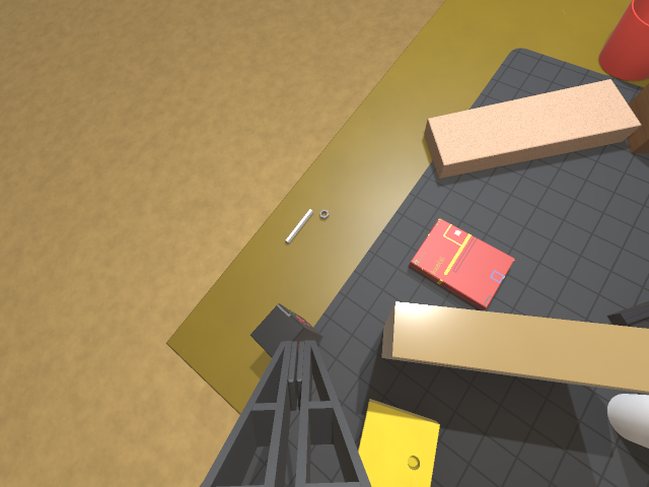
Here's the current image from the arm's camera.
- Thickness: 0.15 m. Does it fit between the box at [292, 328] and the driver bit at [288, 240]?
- no
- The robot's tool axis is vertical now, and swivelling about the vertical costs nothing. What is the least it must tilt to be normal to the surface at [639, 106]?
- 90°
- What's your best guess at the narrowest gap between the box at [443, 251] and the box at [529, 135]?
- 0.06 m
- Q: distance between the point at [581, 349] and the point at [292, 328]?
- 0.17 m
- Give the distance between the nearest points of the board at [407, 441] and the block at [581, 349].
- 0.04 m
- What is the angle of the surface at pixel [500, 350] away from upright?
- 90°
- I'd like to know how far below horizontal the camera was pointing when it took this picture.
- 68°
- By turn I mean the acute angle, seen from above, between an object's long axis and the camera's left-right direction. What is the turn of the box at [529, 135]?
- 9°
